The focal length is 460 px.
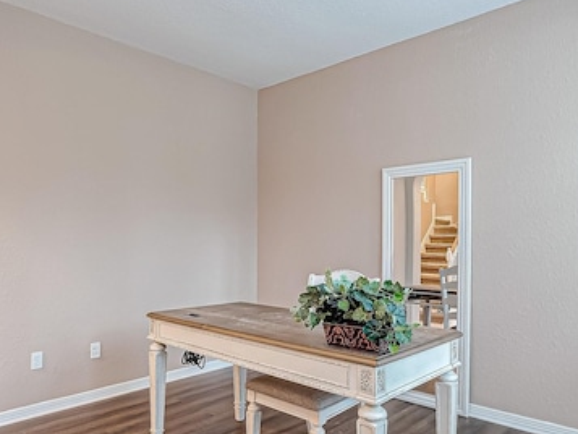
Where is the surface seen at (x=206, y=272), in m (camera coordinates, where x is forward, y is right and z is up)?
(4.25, -0.77, -0.52)

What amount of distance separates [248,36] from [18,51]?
5.20 ft

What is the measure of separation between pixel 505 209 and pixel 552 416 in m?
1.33

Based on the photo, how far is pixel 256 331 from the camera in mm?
2105

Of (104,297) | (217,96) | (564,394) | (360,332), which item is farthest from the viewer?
(217,96)

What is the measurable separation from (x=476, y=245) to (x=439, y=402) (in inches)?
58.6

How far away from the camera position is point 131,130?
3.72 metres

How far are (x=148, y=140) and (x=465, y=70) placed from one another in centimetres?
248

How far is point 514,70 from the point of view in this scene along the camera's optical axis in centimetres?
310

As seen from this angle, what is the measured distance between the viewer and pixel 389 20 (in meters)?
3.32

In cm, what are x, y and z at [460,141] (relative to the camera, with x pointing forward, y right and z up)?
(333, 122, 53)

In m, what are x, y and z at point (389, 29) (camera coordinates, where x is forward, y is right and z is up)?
(3.48, 0.73, 1.36)

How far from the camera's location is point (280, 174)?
456 cm

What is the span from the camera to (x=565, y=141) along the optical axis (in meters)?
2.87

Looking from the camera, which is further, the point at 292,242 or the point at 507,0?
the point at 292,242

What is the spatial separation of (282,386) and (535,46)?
2.61 meters

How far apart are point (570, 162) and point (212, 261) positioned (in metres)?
2.93

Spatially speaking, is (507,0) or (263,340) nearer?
(263,340)

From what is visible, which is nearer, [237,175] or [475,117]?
[475,117]

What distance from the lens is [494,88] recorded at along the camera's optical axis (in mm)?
3181

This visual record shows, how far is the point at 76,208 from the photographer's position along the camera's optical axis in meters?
3.37

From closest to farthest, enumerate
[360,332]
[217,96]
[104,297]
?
1. [360,332]
2. [104,297]
3. [217,96]

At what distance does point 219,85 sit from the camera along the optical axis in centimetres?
445
